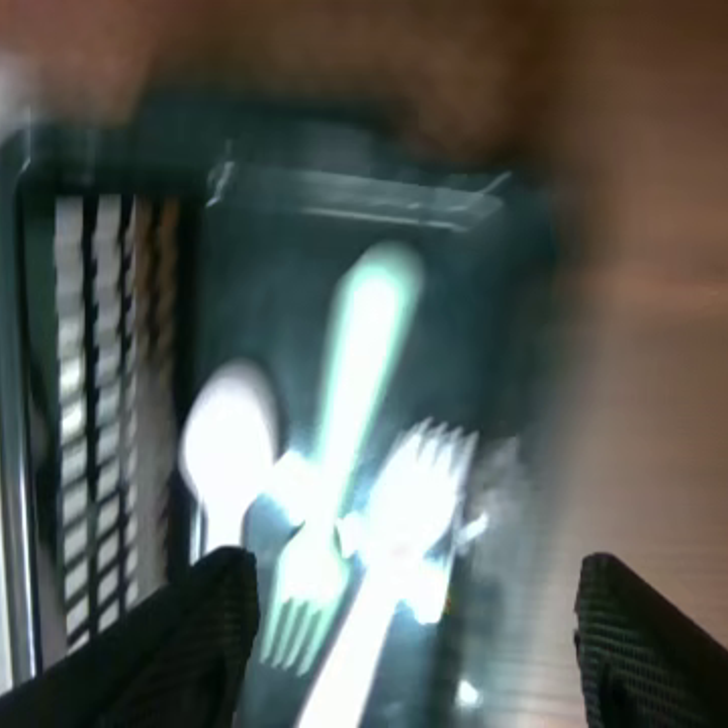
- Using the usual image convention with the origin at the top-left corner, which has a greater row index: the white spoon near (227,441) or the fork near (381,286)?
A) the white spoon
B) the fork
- A) the white spoon
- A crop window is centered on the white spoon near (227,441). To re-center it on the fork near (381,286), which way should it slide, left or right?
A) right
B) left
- A) right
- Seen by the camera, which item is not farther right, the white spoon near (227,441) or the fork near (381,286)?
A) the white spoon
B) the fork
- A) the white spoon
